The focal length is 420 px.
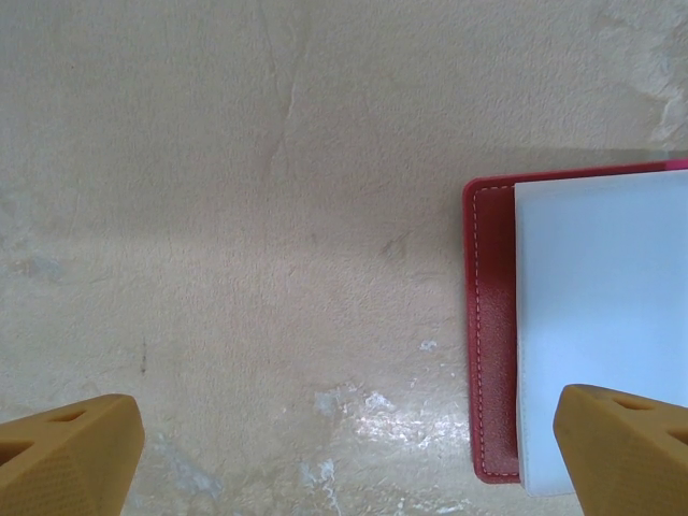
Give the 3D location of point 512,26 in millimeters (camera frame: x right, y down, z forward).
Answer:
(52, -69, 126)

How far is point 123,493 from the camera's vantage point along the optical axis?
0.289 ft

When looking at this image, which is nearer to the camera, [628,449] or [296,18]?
[628,449]

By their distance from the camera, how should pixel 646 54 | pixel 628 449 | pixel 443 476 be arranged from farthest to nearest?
pixel 443 476 > pixel 646 54 > pixel 628 449

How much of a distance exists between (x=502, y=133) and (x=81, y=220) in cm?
15.4

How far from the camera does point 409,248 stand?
0.141 m

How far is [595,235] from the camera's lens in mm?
128

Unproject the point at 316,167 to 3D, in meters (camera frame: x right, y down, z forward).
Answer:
(-0.008, -0.030, 0.141)

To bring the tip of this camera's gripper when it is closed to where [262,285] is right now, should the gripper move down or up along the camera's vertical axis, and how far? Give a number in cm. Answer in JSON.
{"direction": "up", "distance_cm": 2.3}

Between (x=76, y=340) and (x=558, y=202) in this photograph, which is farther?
(x=76, y=340)

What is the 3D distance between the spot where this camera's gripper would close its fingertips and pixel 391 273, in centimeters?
5.9

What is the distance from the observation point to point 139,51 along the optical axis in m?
0.145

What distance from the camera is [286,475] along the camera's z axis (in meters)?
0.162

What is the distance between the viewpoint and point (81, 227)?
0.159m

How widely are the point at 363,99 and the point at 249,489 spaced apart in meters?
0.153

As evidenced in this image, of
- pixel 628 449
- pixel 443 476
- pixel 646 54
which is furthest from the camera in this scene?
pixel 443 476

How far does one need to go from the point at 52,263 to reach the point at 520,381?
0.180m

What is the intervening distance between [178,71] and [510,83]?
11.0cm

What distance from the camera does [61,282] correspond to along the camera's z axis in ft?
0.539

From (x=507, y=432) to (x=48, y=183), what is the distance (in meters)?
0.192

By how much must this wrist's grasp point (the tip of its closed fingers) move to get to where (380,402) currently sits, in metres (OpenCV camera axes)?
(0.014, 0.019, 0.058)

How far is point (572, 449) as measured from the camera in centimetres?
8.8

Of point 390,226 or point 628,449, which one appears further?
point 390,226

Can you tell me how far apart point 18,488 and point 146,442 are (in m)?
0.120

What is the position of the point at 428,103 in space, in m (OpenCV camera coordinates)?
(0.028, -0.048, 0.133)

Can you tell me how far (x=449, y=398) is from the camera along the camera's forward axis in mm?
147

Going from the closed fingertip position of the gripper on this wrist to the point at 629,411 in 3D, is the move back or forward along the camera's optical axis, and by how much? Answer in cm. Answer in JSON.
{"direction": "back", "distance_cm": 1.8}
